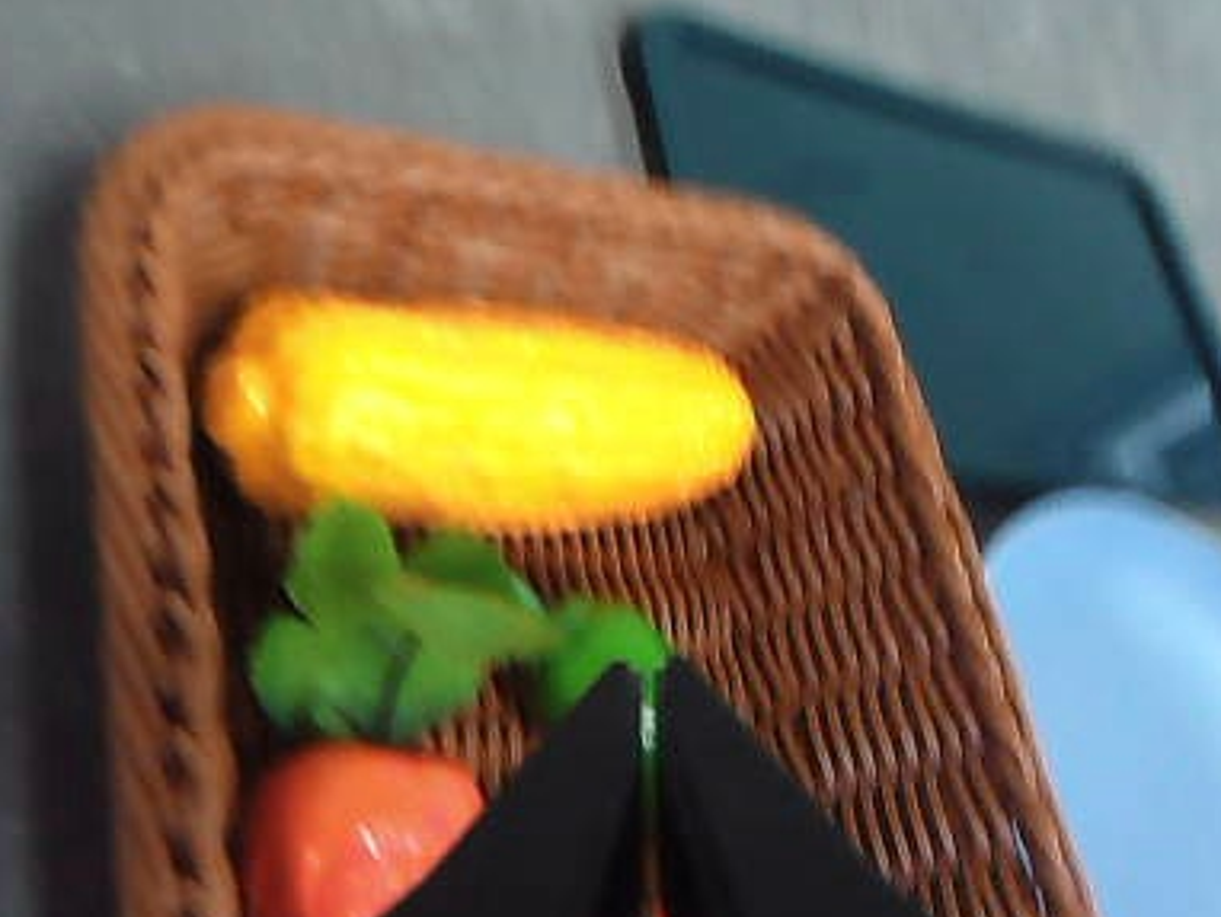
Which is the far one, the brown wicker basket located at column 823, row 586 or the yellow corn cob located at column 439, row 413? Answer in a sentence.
Comparing the yellow corn cob located at column 439, row 413 and the brown wicker basket located at column 823, row 586, the more distant object is the brown wicker basket.
